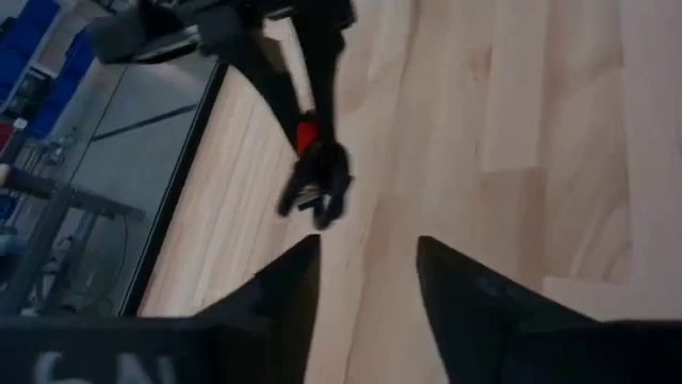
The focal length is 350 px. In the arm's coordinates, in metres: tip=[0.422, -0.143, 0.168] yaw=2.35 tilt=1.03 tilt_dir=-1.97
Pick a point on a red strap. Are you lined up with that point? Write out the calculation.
Red strap: at (306, 134)
Where the gripper would land if lowered vertically: (497, 338)
Error right in the picture ≈ -0.044 m
Error up in the picture ≈ 0.083 m
Picture right, in the arm's axes = (cos(yaw), sin(yaw)) = (cos(2.35), sin(2.35)) = (-0.703, 0.711)
Picture up, in the arm's axes = (-sin(yaw), cos(yaw)) = (-0.711, -0.703)
Move = error right × picture right + error up × picture up = -0.044 × (-0.703, 0.711) + 0.083 × (-0.711, -0.703) = (-0.028, -0.090) m
New position = tip + move = (0.422, -0.143) + (-0.028, -0.090) = (0.394, -0.233) m
Length of the move = √((-0.028)² + (-0.090)²) = 0.094 m
Lined up (within 0.02 m)? 0.094 ≥ 0.02, so no
